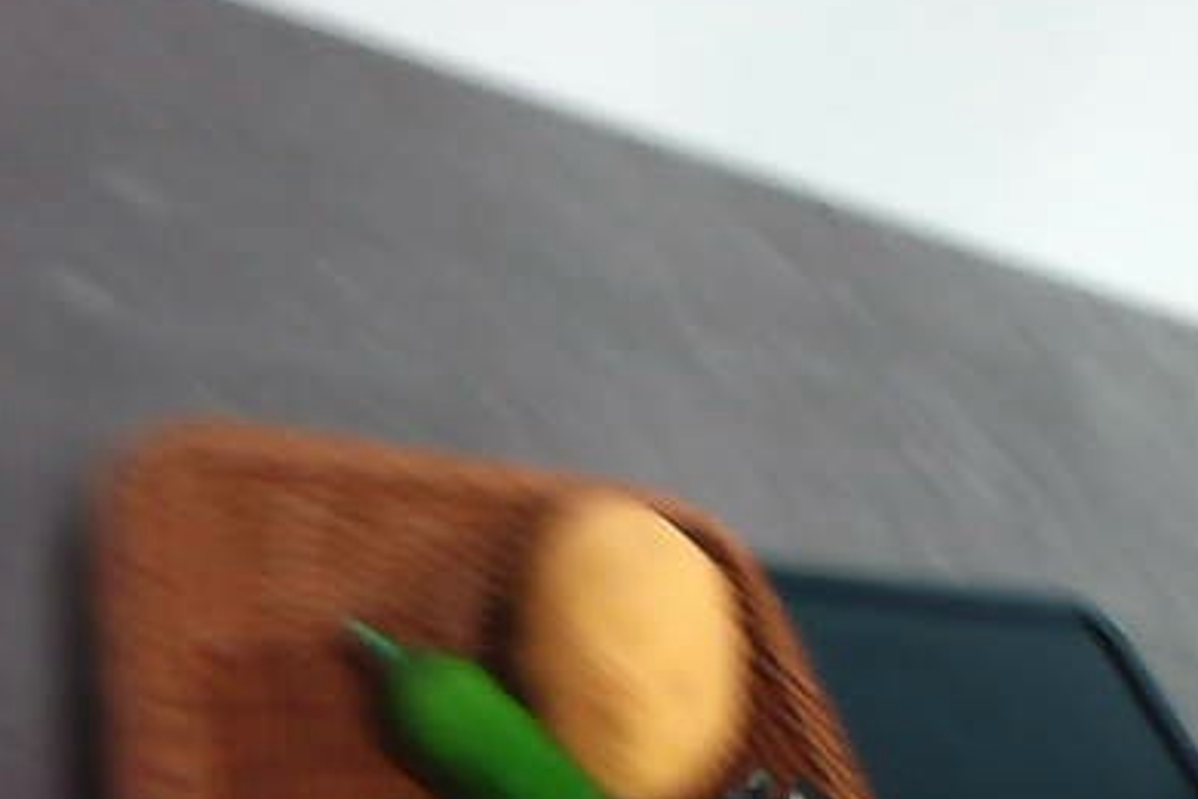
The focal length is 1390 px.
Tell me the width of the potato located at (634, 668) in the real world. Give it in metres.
The real-world width of the potato located at (634, 668) is close to 0.083 metres.
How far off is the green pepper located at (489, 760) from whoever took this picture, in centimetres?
The camera sees the green pepper located at (489, 760) at a depth of 36.2 centimetres.
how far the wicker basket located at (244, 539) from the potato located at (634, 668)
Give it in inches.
The distance from the wicker basket located at (244, 539) to the potato located at (634, 668) is 4.3 inches.
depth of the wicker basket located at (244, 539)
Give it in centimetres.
Relative to the camera, the wicker basket located at (244, 539) sits at a depth of 37.3 centimetres.
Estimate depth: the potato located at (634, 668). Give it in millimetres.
In this image, the depth of the potato located at (634, 668) is roughly 373 millimetres.
